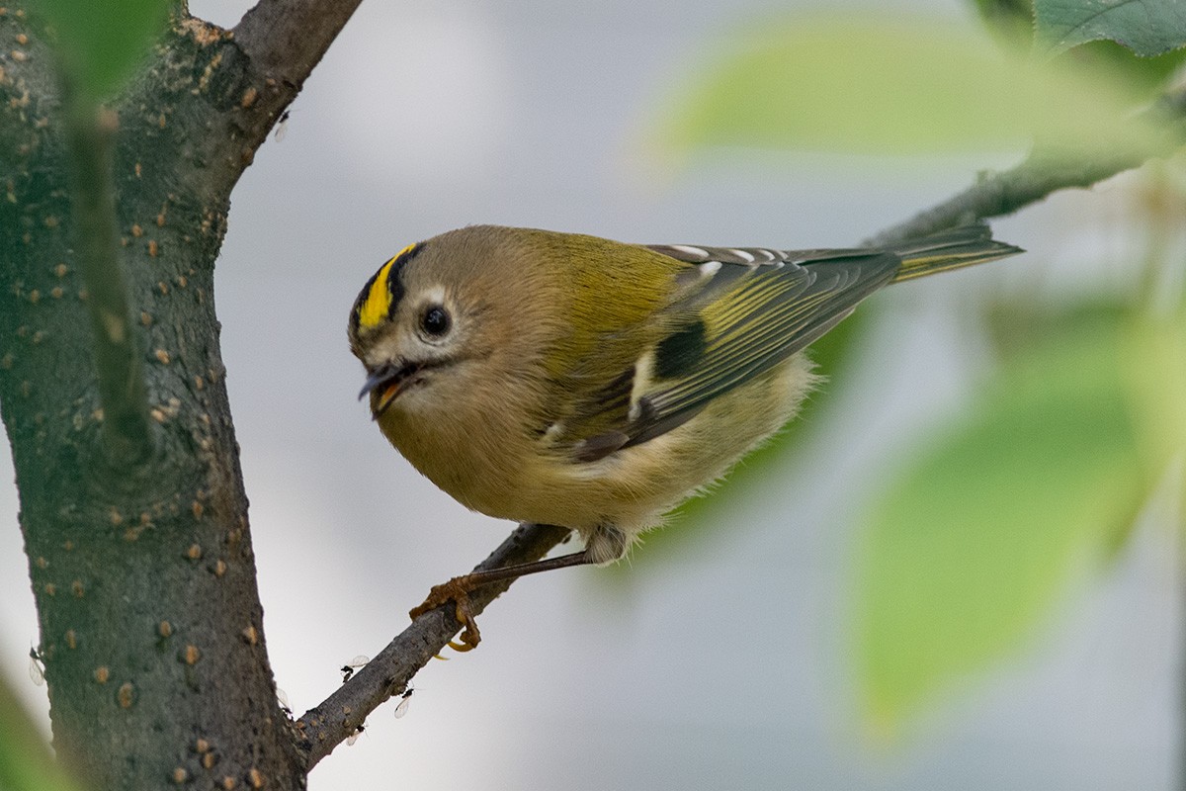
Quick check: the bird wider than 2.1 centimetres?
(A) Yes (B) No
A
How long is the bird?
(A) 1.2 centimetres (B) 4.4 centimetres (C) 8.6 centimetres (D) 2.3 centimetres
C
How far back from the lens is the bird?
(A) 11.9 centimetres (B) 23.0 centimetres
B
